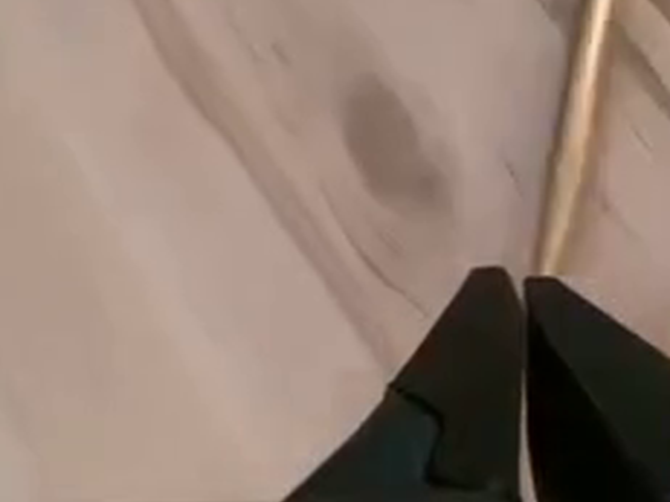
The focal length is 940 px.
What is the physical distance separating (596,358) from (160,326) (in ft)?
0.54

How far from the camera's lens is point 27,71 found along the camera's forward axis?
253mm

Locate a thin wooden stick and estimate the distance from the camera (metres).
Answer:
(590, 36), 0.196 metres

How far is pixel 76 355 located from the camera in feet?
0.79

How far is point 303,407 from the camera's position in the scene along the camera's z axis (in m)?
0.22

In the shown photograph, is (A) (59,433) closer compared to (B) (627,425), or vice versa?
(B) (627,425)

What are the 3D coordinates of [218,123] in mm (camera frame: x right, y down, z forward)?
(-27, -31, 230)

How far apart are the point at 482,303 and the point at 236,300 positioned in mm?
134

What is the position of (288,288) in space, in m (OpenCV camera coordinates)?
(-0.010, 0.008, 0.219)

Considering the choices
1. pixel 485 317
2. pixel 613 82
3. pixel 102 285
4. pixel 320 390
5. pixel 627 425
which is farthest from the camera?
pixel 102 285

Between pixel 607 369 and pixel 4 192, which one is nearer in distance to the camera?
pixel 607 369

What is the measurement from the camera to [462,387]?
7.6 cm

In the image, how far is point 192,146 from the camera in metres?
0.23

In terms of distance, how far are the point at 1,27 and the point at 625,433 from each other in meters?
0.23

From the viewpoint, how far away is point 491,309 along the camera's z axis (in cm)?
9.4

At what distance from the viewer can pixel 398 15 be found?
21.4 centimetres

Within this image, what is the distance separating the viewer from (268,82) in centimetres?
22.6

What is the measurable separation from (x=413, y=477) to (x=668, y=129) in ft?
0.48
